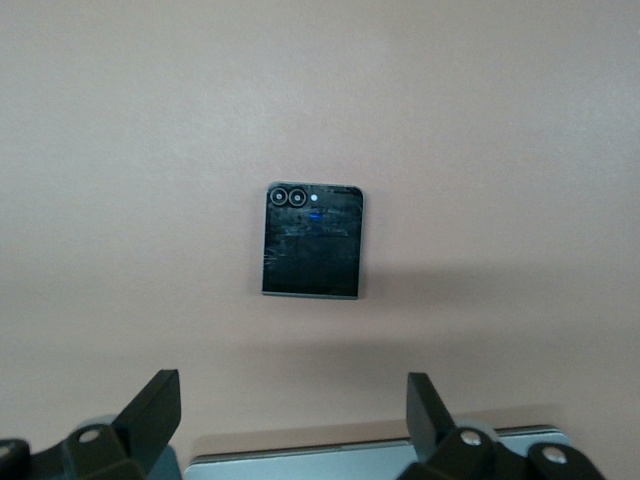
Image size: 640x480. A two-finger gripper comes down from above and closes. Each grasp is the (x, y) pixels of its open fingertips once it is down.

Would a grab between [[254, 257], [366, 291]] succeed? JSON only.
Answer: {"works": true}

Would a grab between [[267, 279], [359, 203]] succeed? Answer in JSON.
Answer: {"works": false, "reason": "too_narrow"}

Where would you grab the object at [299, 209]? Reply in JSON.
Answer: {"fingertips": [[253, 239], [372, 243]]}

